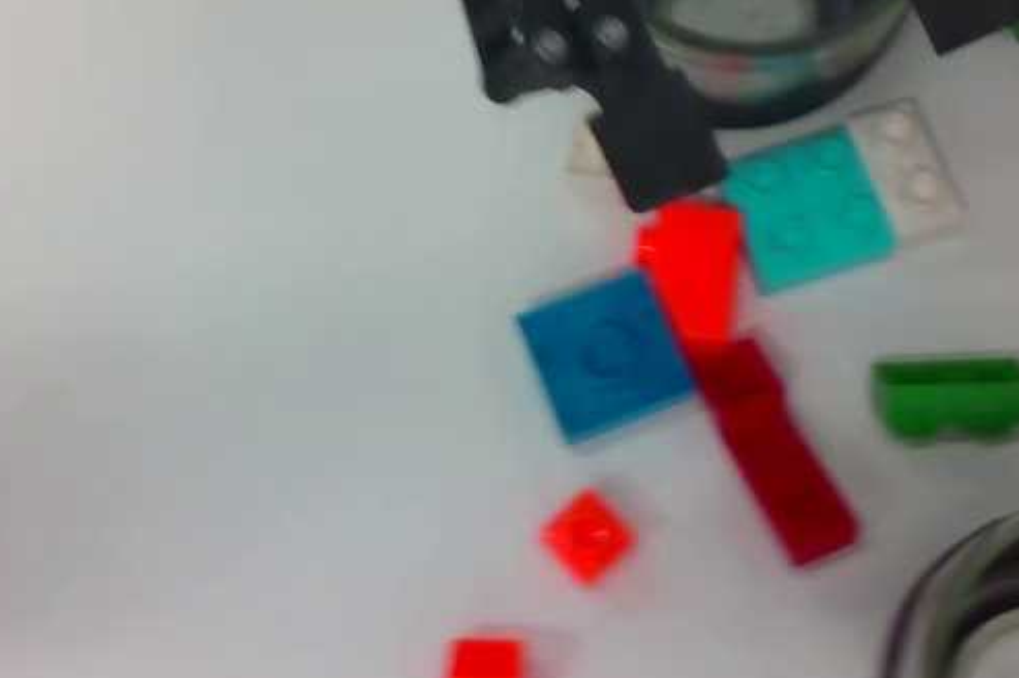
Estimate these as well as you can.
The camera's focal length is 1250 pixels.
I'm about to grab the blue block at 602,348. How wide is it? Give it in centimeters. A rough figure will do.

Somewhere near 3 cm.

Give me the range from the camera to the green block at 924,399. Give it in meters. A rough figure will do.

The camera is 0.27 m from the green block at 924,399.

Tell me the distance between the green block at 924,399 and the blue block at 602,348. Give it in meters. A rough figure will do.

I'd say 0.07 m.

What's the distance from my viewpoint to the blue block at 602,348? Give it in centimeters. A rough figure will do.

28 cm or so.

